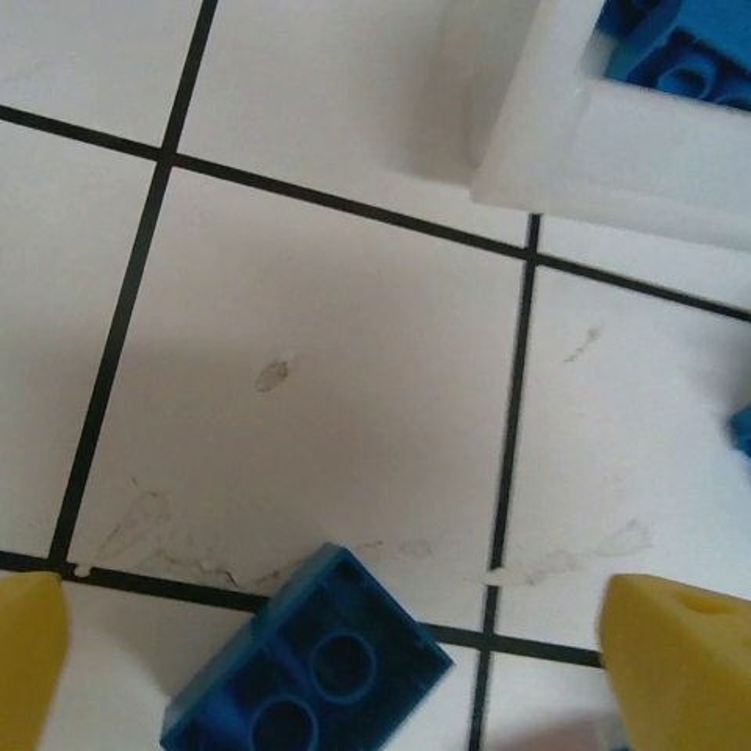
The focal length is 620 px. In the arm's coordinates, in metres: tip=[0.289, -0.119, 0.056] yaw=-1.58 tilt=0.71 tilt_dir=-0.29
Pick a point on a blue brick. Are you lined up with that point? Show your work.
Blue brick: pixel (302, 675)
Going straight down, the gripper lands at: (295, 584)
Error right in the picture ≈ 0.001 m
Error up in the picture ≈ -0.015 m
Picture right, in the arm's axes = (cos(yaw), sin(yaw)) = (cos(-1.58), sin(-1.58)) = (-0.009, -1.000)
Picture up, in the arm's axes = (-sin(yaw), cos(yaw)) = (1.000, -0.009)
Move = error right · picture right + error up · picture up = 0.001 · (-0.009, -1.000) + (-0.015) · (1.000, -0.009) = (-0.015, -0.001) m
Target = tip + move = (0.289, -0.119) + (-0.015, -0.001) = (0.274, -0.120) m
Length of the move = √((-0.015)² + (-0.001)²) = 0.015 m
Lined up (within 0.02 m)? 0.015 < 0.02, so yes
